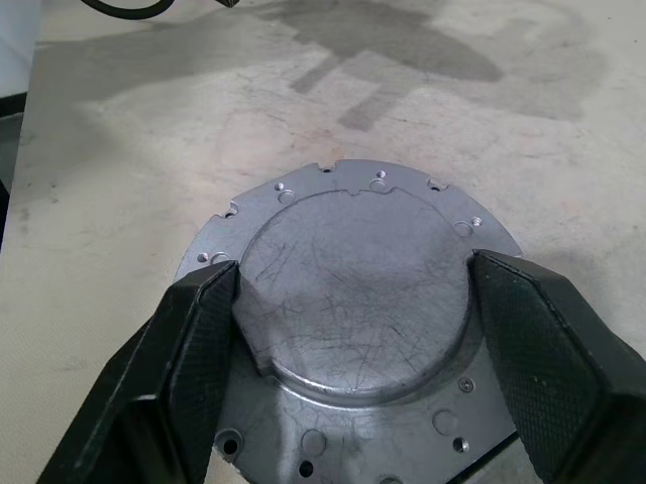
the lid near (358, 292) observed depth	9.6 cm
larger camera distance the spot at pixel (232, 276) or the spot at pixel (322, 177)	The spot at pixel (322, 177)
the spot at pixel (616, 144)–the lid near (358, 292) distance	13.4 cm
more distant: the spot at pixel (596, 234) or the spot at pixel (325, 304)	The spot at pixel (596, 234)
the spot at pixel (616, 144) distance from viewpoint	15.7 cm
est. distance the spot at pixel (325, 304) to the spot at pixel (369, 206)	3.2 cm
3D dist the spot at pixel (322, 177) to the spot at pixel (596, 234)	9.5 cm
